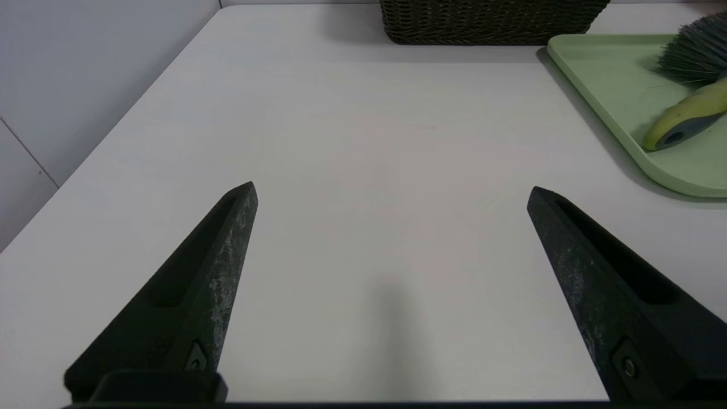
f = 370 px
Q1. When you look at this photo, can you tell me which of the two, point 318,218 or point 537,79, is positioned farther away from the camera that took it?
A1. Point 537,79 is further away.

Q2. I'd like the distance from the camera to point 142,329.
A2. It's 6.8 cm away.

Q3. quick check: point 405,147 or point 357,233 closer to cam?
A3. It looks like point 357,233 is nearer.

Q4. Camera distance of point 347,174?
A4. 26.9 cm, roughly.

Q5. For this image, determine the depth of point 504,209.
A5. The camera is 24.3 cm from point 504,209.

